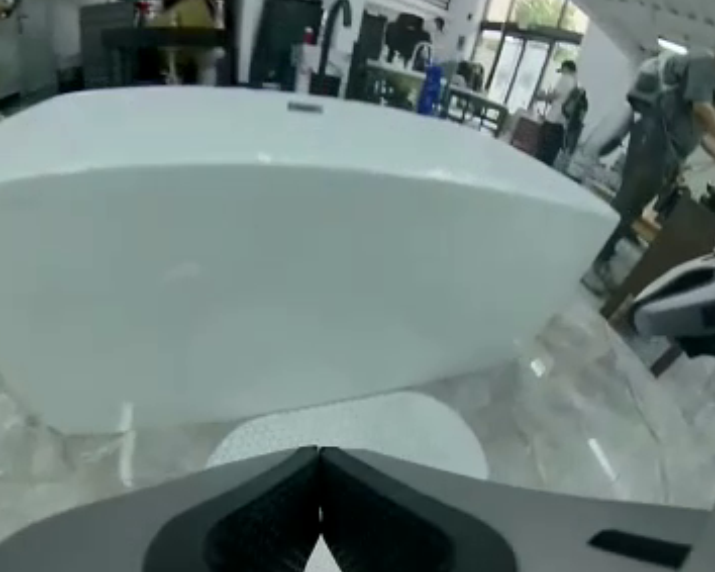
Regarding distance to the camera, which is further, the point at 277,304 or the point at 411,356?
the point at 411,356

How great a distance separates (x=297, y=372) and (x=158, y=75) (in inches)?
127.12

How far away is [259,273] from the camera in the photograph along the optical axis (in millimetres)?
408

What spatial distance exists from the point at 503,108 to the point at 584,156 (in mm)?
2641

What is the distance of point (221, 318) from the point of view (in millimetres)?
433

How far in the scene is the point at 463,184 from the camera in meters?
0.44

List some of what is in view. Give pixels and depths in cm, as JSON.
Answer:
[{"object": "mat", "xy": [380, 425], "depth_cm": 73.7}, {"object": "tub", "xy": [259, 261], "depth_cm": 39.6}]

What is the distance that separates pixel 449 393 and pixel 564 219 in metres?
0.56

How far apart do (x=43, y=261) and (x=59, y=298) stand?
6.2cm

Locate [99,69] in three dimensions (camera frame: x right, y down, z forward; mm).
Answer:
(-2315, -2073, 1920)

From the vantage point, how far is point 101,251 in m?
0.29

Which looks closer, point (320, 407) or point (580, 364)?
point (320, 407)

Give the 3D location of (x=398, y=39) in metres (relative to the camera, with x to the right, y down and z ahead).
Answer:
(0.549, -2.848, 3.040)

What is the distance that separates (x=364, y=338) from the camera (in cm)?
60.3

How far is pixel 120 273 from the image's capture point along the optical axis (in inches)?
12.58

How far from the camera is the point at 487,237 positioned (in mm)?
542

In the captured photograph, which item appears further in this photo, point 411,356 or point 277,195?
point 411,356

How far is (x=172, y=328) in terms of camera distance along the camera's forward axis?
40.9 centimetres
